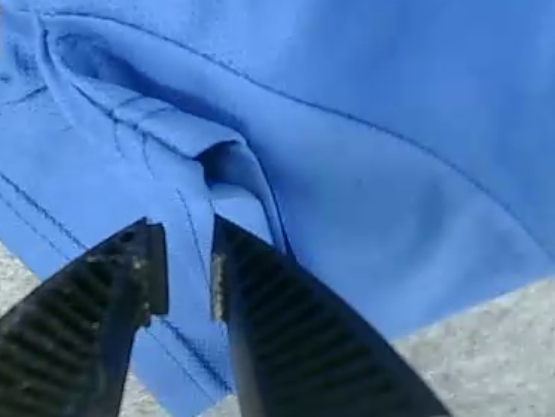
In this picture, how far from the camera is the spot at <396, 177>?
~6.0 inches

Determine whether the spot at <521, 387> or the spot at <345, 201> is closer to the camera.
The spot at <345, 201>

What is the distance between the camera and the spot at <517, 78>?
~5.8 inches

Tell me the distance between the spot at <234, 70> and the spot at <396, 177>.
~1.7 inches

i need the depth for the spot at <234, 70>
~5.5 inches

